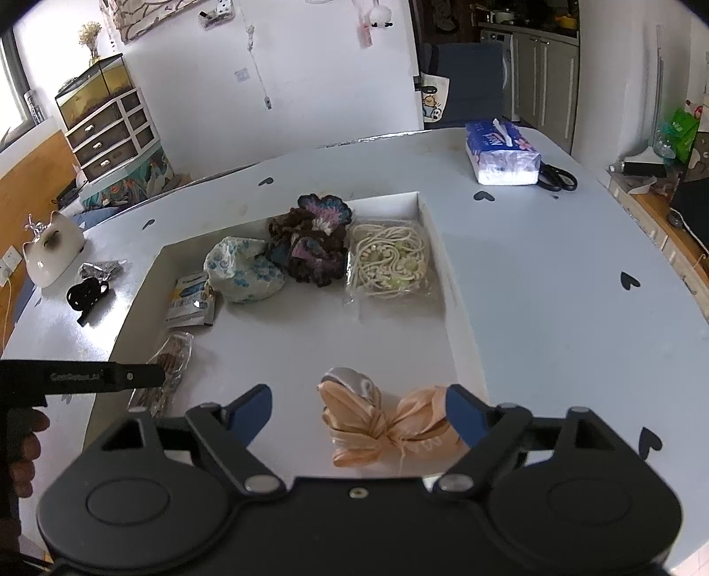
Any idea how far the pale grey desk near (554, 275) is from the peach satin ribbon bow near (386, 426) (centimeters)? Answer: Roughly 22.6 cm
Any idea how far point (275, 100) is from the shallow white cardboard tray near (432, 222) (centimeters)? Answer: Roughly 121.4 cm
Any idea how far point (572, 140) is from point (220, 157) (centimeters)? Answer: Roughly 203.7 cm
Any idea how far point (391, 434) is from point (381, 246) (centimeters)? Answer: Roughly 17.5 cm
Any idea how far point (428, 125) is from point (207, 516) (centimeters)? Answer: Roughly 155.5 cm
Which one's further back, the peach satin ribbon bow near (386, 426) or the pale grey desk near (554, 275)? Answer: The pale grey desk
